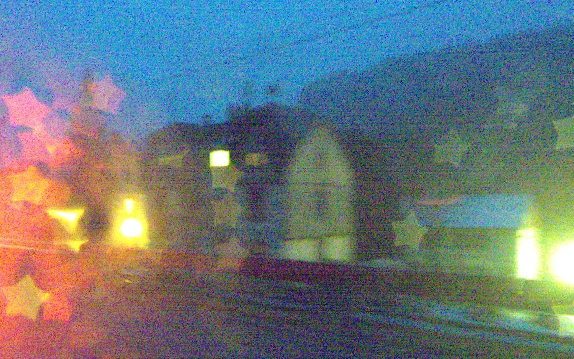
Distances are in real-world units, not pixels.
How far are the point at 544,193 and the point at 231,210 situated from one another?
59.6 m

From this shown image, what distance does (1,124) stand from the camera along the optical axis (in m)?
25.1

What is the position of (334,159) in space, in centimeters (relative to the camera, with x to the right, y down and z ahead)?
(314, -130, 3237)

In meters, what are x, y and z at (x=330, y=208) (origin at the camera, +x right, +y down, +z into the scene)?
(2.82, 1.89, 31.57)

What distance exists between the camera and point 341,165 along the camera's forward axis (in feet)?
108

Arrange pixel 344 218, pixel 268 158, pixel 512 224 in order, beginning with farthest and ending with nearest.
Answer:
pixel 512 224 → pixel 344 218 → pixel 268 158

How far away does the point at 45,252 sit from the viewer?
1111 cm

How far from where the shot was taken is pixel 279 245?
27832mm

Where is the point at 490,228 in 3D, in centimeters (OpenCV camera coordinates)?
(1672, 395, 4110)

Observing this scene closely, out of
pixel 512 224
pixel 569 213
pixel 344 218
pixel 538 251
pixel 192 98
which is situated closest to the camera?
pixel 192 98

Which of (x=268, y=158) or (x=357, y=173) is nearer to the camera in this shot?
(x=268, y=158)

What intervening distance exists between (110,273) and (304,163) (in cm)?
1378

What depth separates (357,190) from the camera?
1356 inches

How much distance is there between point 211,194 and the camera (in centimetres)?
3206

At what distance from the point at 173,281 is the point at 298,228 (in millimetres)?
8308

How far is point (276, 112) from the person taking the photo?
30496mm

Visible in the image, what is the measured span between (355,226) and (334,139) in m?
6.64

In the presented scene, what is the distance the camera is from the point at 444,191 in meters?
35.3

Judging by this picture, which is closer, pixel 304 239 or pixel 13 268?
pixel 13 268

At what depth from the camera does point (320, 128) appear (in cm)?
3078

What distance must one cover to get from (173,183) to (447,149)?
1968 centimetres

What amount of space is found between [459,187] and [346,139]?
350 inches

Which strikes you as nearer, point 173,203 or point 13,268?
point 13,268
